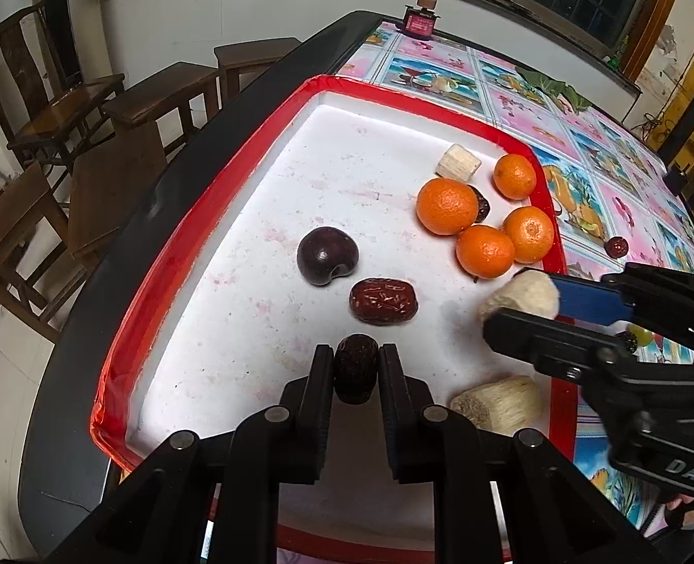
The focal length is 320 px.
Between the spot at (377,87) and the dark wrinkled date at (355,367), the distance is 22.7 centimeters.
The picture puts the dark wrinkled date at (355,367) at a depth of 11.3 centimeters.
For the spot at (475,40) versus the spot at (377,87), the deeper object is the spot at (475,40).
The range from the camera to the spot at (204,137) is 21.0 centimeters.
In this photo, of the spot at (434,131) and the spot at (475,89), the one closer to the camera is the spot at (434,131).
